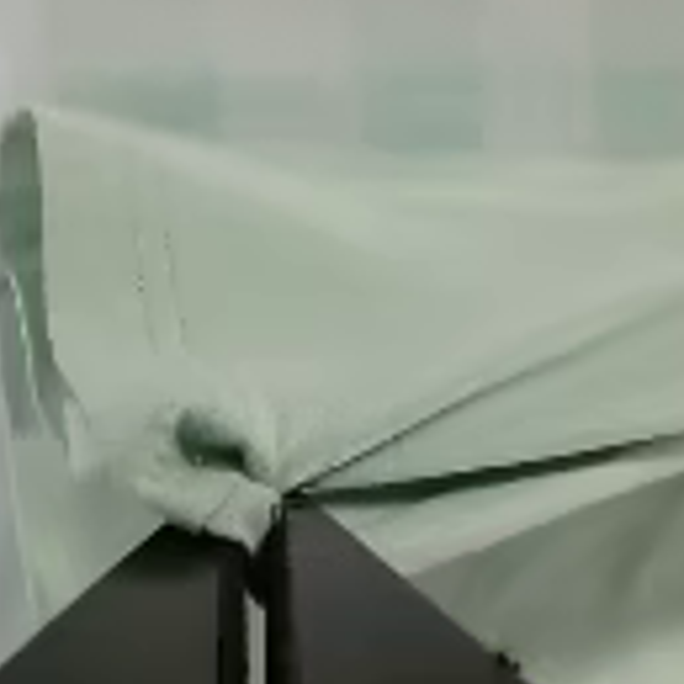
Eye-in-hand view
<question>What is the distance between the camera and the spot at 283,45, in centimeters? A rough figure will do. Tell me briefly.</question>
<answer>The range from the camera to the spot at 283,45 is 29 cm.</answer>
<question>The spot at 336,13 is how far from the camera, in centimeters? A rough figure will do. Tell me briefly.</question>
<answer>In camera coordinates, the spot at 336,13 has a depth of 29 cm.</answer>
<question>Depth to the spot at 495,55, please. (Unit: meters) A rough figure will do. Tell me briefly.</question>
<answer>The distance between the lens and the spot at 495,55 is 0.32 m.</answer>
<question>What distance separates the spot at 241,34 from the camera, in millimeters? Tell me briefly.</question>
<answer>The distance from the camera to the spot at 241,34 is 281 mm.</answer>
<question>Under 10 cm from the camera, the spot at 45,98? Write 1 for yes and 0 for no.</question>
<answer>0</answer>
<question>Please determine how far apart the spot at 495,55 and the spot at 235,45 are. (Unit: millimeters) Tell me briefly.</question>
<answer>The spot at 495,55 and the spot at 235,45 sit about 74 mm from each other.</answer>
